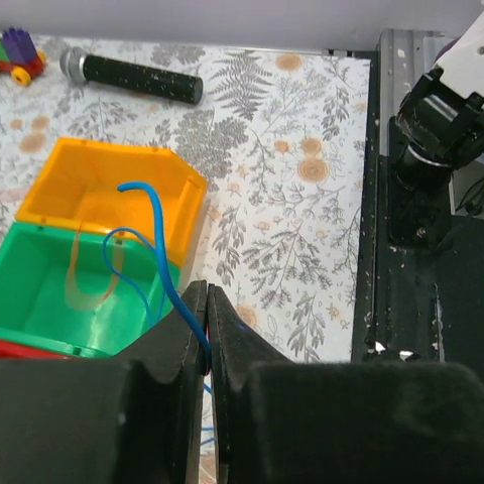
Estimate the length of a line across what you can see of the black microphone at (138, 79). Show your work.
Physical size ~ 22.5 cm
Opposite edges: (60, 61), (200, 95)
Size in the image = sqrt((200 - 60)**2 + (95 - 61)**2) = 144 px
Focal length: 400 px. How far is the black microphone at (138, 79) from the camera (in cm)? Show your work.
Depth = focal length * physical size / size in the image = 400 * 22.5 / 144 = 62.5 cm
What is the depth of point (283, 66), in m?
0.615
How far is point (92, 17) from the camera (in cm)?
70.0
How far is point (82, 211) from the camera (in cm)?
50.9
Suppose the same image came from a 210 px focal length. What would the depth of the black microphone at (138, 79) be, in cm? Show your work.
Depth = focal length * physical size / size in the image = 210 * 22.5 / 144 = 32.8 cm
